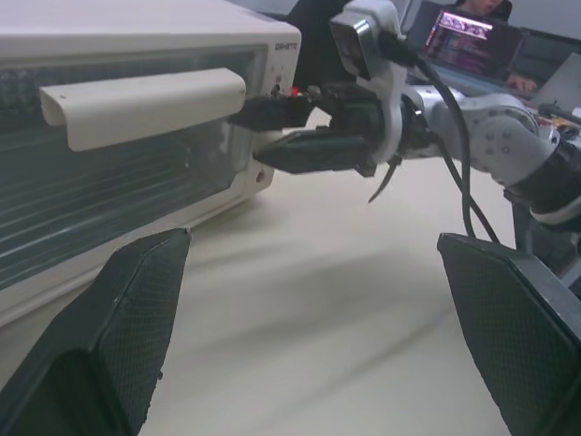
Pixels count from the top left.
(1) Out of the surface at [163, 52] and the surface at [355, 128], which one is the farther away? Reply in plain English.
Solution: The farther one is the surface at [355, 128].
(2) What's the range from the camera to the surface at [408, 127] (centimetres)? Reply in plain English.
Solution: It's roughly 28.6 cm from the lens.
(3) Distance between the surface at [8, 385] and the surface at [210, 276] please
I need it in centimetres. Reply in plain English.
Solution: I get 25.2 cm.
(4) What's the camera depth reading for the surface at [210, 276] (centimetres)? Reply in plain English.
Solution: Close to 30.3 cm.
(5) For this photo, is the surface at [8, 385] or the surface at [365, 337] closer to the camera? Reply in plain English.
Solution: Closer: the surface at [8, 385]
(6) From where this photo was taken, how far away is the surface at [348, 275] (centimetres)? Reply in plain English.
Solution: It's 33.6 cm away.
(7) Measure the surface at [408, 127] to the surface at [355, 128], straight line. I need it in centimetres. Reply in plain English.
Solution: Around 5.4 cm.
